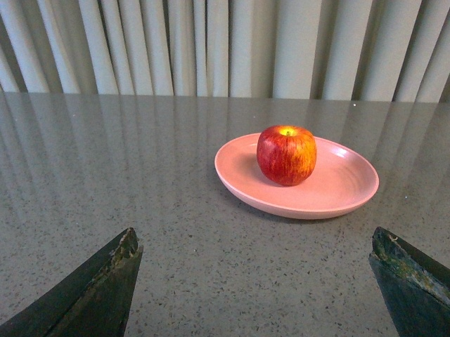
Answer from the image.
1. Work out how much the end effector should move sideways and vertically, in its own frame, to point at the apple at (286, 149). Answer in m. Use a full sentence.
The alignment correction needed for the apple at (286, 149) in the gripper frame is 0.059 m to the right and 0.063 m down.
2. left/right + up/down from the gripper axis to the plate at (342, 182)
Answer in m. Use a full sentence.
Aligning the claw with the plate at (342, 182) in gripper coordinates takes 0.137 m to the right and 0.114 m down.
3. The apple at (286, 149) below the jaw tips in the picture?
No.
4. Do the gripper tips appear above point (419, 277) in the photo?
Yes.
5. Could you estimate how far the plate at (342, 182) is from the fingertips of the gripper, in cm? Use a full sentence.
The gap from the gripper tips to the plate at (342, 182) is around 28.1 cm.
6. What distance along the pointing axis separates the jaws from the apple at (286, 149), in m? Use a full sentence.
The along-axis distance from the fingertips to the apple at (286, 149) works out to 0.203 m.
